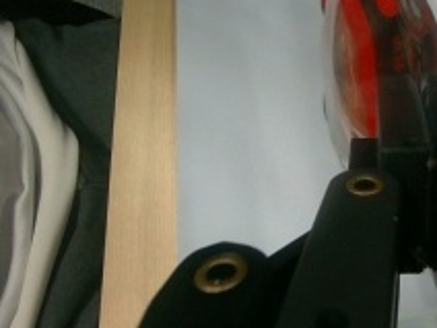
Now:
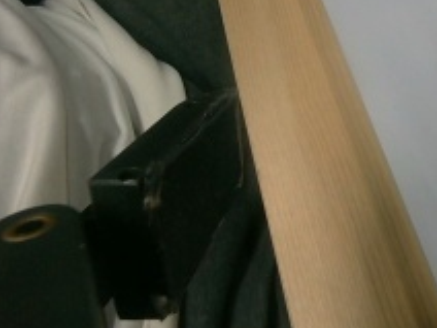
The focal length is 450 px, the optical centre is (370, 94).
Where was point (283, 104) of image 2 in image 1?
[137, 197]
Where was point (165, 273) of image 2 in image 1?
on the gripper
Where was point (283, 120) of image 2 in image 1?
[134, 209]
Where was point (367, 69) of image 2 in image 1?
[192, 192]
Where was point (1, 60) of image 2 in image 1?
out of view
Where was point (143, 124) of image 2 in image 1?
[43, 180]
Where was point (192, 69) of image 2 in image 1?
[92, 135]
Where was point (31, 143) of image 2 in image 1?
out of view
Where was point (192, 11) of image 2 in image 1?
[104, 85]
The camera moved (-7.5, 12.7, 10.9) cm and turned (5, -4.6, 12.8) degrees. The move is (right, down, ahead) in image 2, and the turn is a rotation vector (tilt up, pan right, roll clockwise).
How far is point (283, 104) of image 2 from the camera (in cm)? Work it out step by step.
In image 1: (137, 197)
Lens distortion: small
Without the rotation = (137, 197) rotated by (-5, 4.6, -12.8) degrees = (207, 280)
Disparity in y = 280 - 104 = 176 px
Pixels from centre = 280 - 94 = 186 px
Depth = (focal length * move down - pixels from centre * move ahead) / disparity = (450 * 12.7 - 186 * 10.9) / 176 = (5715 - 2027.4) / 176 = 3687.6 / 176 = 21.0 cm
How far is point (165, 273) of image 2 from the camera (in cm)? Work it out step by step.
In image 1: it moves with the camera, so can't triangulate
Depth ≈ 6.7 cm
